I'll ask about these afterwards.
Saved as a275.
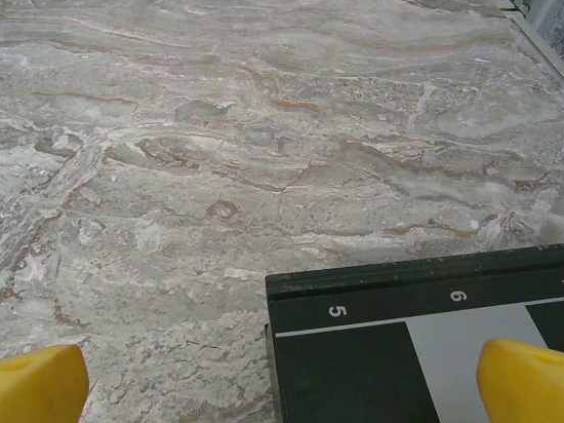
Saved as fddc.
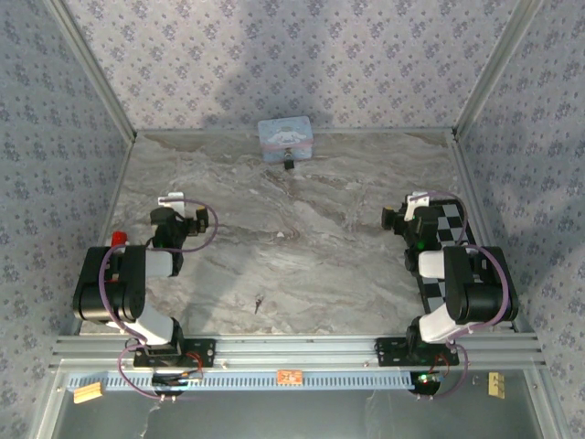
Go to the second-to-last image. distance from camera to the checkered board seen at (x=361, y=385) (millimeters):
110
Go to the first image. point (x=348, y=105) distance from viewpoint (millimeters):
252
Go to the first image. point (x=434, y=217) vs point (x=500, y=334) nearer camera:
point (x=500, y=334)
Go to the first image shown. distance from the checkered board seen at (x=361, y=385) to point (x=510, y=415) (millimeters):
37
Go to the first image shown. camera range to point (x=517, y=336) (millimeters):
120
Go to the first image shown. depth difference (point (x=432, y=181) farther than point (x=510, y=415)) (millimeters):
131
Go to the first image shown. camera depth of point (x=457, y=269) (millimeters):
133
